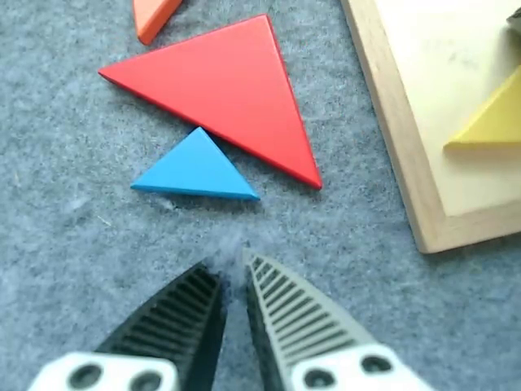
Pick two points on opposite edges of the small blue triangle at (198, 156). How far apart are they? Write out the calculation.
Actual size ≈ 2.4 cm
Opposite edges: (195, 194), (201, 127)
Size in the image = √((201 - 195)² + (194 - 127)²) = 67 px
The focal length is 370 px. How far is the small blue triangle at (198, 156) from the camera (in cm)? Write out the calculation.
Depth = focal length · actual size / size in the image = 370 · 2.4 / 67 = 13.3 cm
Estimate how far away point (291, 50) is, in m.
0.14
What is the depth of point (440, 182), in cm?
12.9
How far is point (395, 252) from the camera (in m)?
0.13
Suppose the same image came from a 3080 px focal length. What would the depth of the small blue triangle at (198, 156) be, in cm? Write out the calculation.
Depth = focal length · actual size / size in the image = 3080 · 2.4 / 67 = 110.3 cm
